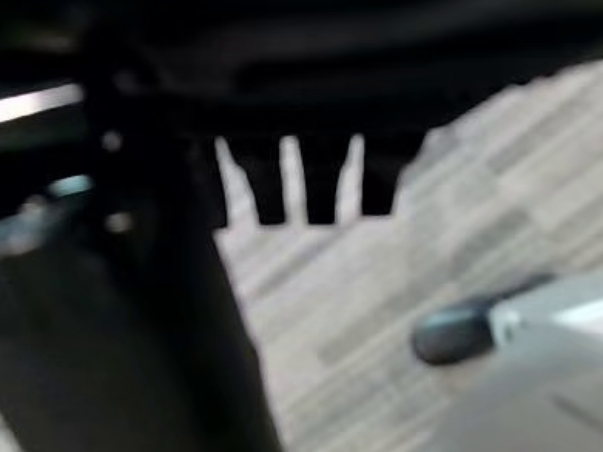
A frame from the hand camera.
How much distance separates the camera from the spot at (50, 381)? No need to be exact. 7 cm
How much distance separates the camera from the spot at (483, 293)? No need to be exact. 58 cm
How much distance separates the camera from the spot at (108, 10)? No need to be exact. 5 cm
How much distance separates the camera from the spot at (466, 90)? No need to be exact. 6 cm
